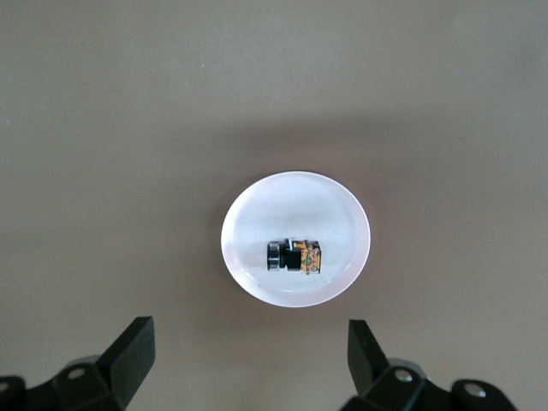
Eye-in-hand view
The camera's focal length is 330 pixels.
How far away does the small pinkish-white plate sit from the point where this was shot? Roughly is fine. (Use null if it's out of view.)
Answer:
approx. 41 centimetres
